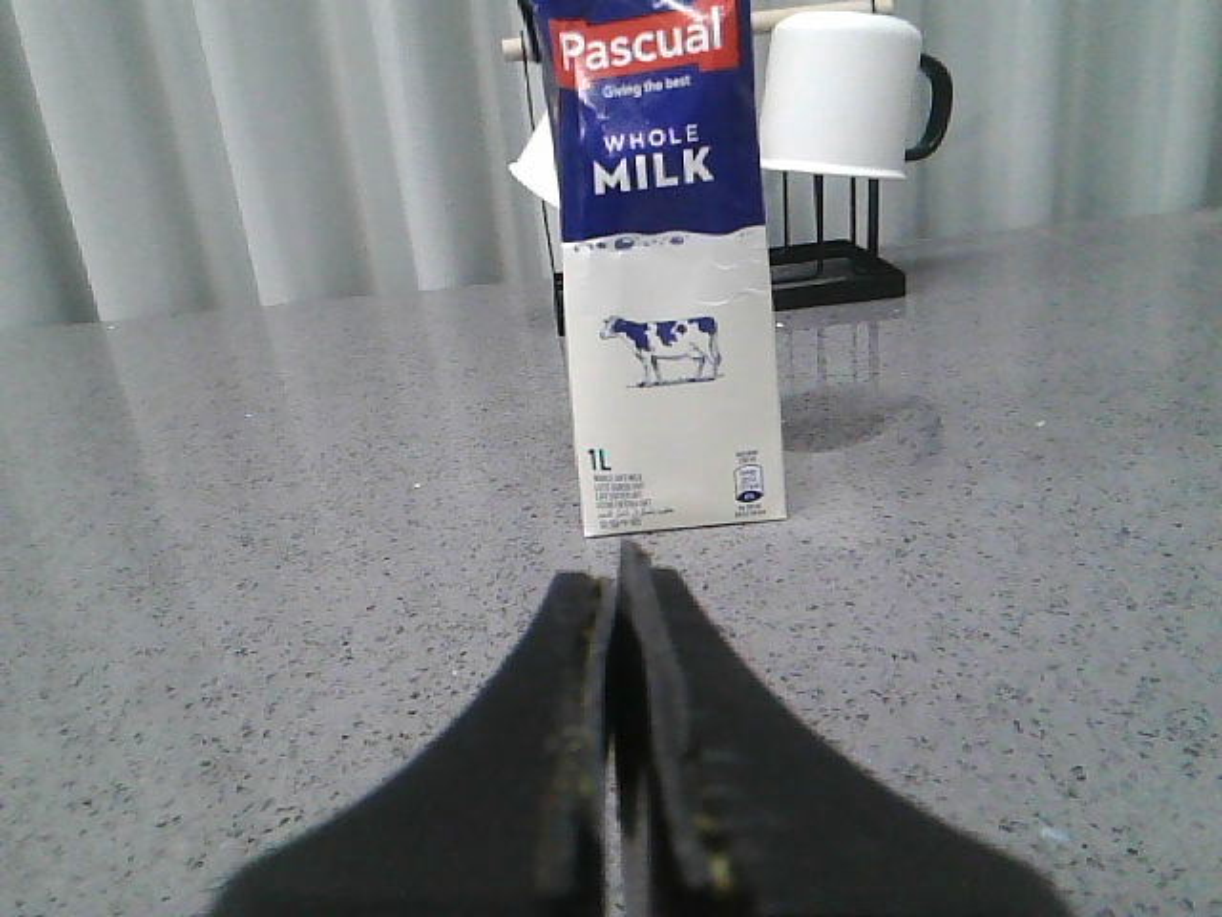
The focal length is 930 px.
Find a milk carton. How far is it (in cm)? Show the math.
Pixel: (652, 81)
Endpoints: (563, 268), (766, 249)
Size in the image = √((766 - 563)² + (268 - 249)²) = 204 px
Actual size ≈ 6.5 cm
Distance from the camera = focal length × actual size / size in the image = 930 × 6.5 / 204 = 29.6 cm
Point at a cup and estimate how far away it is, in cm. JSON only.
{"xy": [842, 67], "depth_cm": 52.3}
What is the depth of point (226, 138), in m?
0.730
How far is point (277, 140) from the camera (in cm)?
73.8
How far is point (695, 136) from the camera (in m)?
0.282
